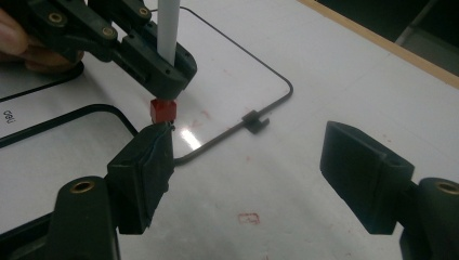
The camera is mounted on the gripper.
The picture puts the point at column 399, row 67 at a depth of 32 centimeters.
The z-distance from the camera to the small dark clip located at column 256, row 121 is 21 centimeters.
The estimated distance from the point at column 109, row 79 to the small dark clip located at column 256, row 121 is 13 centimeters.
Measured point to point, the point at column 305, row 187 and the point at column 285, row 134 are 5 centimeters apart.
